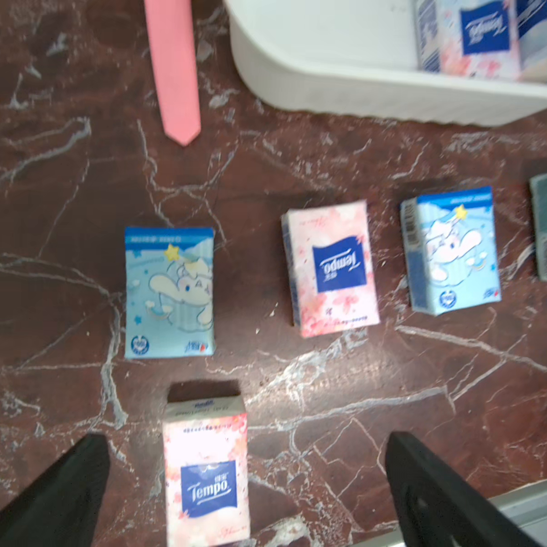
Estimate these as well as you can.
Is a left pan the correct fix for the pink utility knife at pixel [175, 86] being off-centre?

Yes

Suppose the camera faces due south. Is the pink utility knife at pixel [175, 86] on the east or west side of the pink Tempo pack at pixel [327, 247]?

East

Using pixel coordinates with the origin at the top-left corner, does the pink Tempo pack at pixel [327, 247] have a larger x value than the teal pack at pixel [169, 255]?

Yes

